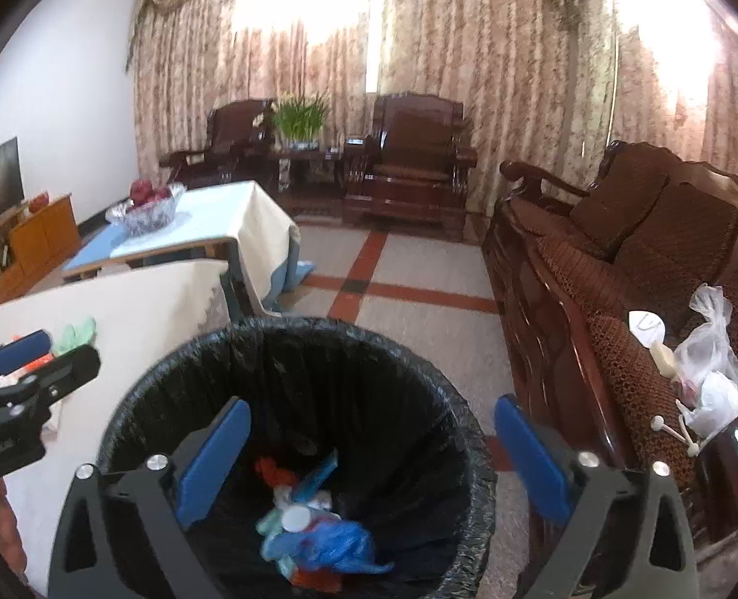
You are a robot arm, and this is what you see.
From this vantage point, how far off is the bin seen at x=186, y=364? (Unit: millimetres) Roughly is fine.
The bin seen at x=186, y=364 sits 265 mm from the camera.
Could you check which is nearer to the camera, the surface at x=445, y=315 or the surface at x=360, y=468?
For the surface at x=445, y=315 versus the surface at x=360, y=468, closer to the camera is the surface at x=360, y=468.
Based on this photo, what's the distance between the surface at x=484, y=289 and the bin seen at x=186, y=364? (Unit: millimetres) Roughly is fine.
The surface at x=484, y=289 and the bin seen at x=186, y=364 sit about 1389 mm from each other.
